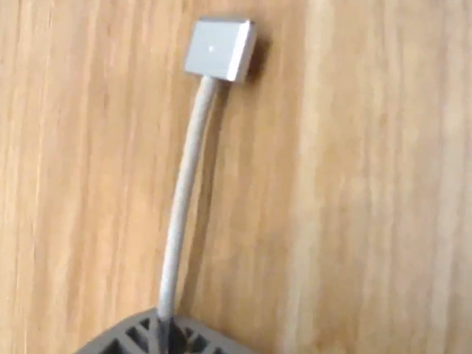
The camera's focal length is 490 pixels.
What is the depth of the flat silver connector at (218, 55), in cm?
10.4
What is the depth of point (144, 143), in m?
0.130
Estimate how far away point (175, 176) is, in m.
0.122
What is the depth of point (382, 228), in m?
0.088
